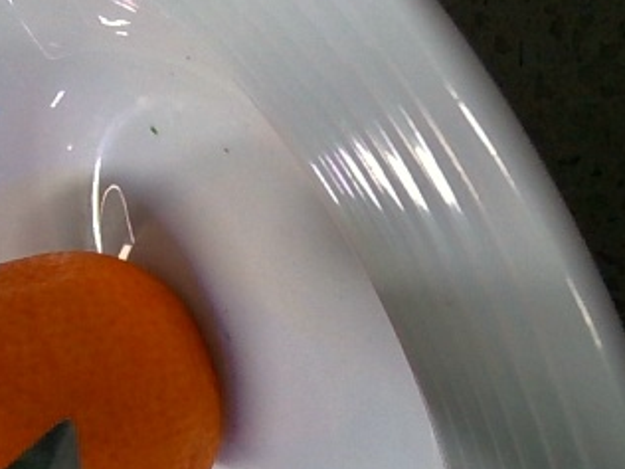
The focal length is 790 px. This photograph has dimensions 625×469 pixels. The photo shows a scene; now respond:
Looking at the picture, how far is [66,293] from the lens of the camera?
150mm

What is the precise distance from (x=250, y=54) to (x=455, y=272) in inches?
1.23

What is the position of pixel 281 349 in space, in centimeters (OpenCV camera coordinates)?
(-0.6, 2.1, 14.6)

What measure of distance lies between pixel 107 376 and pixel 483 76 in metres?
0.102

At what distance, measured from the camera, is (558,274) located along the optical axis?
0.063m

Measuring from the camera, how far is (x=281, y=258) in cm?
13.6

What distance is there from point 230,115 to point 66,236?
0.073m

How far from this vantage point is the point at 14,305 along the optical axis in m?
0.144

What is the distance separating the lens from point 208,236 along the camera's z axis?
151 mm

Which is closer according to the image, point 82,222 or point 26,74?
point 26,74

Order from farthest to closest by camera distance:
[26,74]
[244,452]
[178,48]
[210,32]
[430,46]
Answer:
[244,452]
[26,74]
[178,48]
[210,32]
[430,46]

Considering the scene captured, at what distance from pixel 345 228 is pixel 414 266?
0.010 meters

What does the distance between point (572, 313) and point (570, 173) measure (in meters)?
0.035

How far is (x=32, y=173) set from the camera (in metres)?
0.174

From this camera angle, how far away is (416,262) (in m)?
0.076

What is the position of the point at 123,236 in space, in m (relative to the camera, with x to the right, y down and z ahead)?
(-0.043, 0.000, 0.176)

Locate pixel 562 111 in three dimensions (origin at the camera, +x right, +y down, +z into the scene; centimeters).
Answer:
(2.9, -1.4, 9.3)

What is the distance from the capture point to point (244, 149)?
0.132 m

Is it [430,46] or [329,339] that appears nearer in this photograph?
[430,46]

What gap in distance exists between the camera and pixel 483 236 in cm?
6.8

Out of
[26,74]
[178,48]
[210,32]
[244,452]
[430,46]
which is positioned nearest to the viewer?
[430,46]

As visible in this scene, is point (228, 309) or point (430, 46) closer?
point (430, 46)
